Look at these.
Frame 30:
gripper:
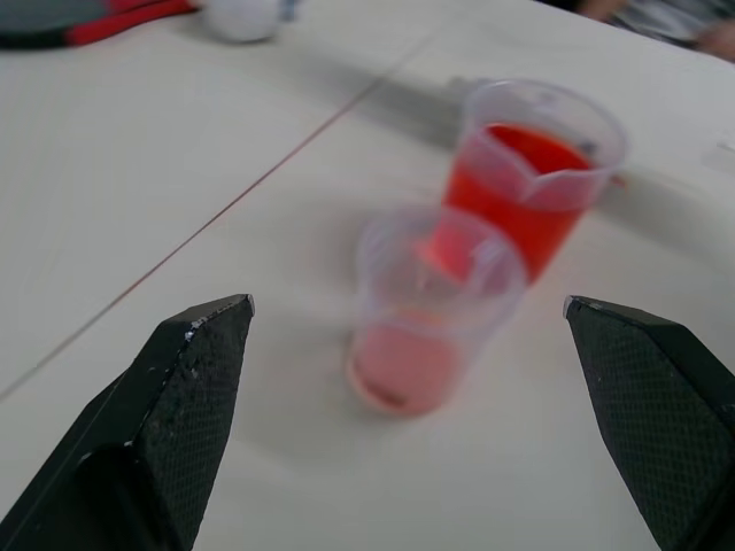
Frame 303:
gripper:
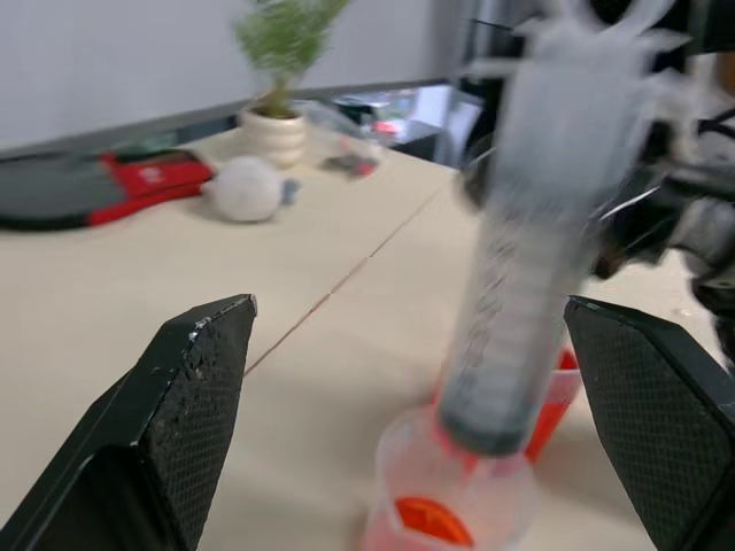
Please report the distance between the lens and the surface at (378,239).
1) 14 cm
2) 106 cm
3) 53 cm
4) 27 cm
3
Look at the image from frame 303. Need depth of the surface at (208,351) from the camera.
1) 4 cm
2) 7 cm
2
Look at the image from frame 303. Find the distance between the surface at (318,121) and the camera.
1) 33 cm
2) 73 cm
2
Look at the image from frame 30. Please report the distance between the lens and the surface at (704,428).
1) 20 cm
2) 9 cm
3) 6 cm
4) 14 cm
3
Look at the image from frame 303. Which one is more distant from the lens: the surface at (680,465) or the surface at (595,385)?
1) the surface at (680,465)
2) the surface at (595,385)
2
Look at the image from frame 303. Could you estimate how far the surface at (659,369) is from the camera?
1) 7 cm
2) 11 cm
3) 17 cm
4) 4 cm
1
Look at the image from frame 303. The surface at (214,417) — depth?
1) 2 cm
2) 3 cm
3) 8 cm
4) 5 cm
3
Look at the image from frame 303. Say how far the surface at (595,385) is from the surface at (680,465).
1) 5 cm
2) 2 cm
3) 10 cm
2
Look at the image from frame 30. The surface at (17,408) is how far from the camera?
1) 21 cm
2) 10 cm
1
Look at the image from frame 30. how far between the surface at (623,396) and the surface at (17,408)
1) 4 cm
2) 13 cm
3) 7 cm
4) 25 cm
4
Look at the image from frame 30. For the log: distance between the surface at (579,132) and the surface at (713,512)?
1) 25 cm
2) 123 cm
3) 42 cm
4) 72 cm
1
